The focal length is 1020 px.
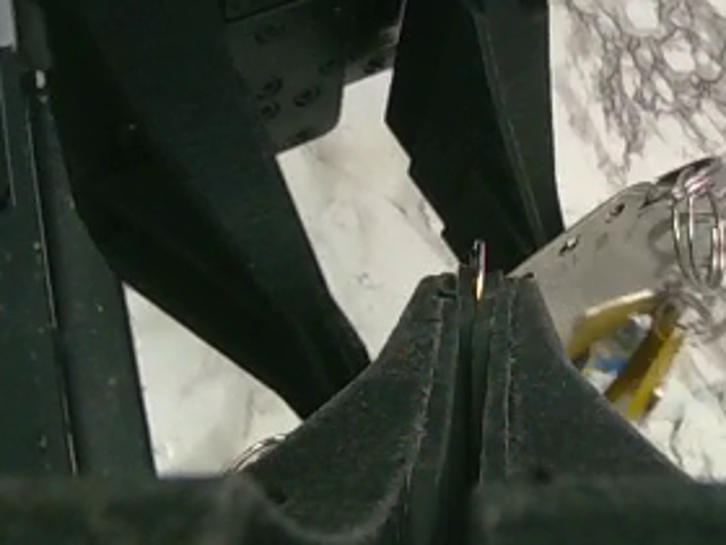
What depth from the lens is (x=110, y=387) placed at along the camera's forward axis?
1.621ft

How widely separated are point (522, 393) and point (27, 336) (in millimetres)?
440

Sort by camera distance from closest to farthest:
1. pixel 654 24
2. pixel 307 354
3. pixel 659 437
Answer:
pixel 307 354, pixel 659 437, pixel 654 24

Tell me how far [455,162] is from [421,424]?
0.126 metres

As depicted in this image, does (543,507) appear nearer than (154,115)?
Yes

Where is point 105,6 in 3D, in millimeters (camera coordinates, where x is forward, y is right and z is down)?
(146, -36, -37)

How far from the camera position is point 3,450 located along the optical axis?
47.4 cm

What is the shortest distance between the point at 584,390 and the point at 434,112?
0.403 ft

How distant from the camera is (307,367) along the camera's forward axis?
0.184 meters

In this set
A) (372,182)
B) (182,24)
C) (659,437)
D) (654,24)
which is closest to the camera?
(182,24)

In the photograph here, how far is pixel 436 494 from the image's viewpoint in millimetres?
76

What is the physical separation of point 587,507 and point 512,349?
7.7 centimetres

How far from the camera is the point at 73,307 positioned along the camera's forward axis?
51.3 centimetres

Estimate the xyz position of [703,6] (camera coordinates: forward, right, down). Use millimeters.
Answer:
(667, 235, -184)

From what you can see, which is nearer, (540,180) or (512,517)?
(512,517)

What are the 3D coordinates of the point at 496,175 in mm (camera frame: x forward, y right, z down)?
(197, 26, -19)

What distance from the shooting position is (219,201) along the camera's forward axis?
0.169m

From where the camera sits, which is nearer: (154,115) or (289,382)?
(154,115)

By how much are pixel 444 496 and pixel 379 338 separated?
0.436m

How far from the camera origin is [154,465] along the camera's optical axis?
0.476 m

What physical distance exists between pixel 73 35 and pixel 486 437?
0.096 m

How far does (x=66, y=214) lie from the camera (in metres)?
0.540

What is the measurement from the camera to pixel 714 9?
666 mm
